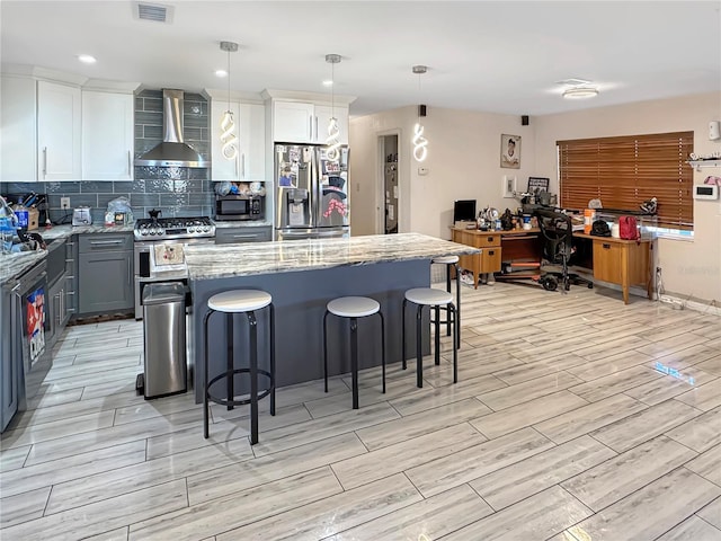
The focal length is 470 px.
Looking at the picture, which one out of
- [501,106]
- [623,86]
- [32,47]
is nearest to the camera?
[32,47]

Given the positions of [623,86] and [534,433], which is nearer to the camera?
[534,433]

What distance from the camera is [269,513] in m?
2.07

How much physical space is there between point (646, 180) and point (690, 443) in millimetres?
4212

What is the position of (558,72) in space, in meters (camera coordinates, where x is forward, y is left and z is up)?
(4.31, -1.81, 1.81)

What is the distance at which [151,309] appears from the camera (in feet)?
9.96

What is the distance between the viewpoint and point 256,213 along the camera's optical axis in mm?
5703

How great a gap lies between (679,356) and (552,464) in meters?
2.32

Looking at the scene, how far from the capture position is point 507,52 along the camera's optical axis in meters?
3.63

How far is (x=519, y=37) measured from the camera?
3.27 m

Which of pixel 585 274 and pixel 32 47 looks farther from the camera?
pixel 585 274

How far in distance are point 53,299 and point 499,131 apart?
6.05 metres

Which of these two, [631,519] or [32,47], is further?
[32,47]

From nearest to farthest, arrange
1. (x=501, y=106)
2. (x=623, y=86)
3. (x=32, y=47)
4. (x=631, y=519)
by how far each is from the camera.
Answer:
(x=631, y=519), (x=32, y=47), (x=623, y=86), (x=501, y=106)

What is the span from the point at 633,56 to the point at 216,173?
4.19 meters

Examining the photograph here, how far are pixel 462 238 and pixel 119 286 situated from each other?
432 cm

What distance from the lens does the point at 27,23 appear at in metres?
3.07

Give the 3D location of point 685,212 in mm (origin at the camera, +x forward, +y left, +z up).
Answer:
(5465, -3780, 675)

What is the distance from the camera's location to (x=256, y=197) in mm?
5668

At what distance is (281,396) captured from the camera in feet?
10.5

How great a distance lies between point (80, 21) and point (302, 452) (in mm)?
3031

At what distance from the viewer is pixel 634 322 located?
4.91 m

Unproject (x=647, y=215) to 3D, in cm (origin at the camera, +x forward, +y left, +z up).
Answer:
(585, -357, 68)
